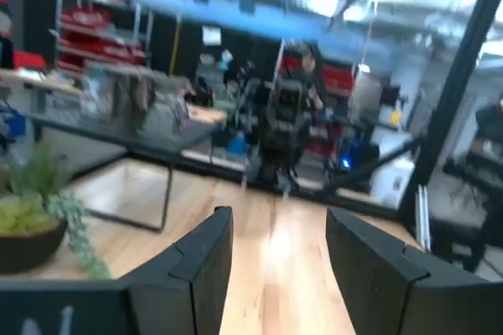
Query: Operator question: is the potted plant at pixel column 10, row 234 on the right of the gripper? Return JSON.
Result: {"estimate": false}
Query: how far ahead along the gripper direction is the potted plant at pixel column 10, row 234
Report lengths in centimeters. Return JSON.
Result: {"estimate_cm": 15.8}
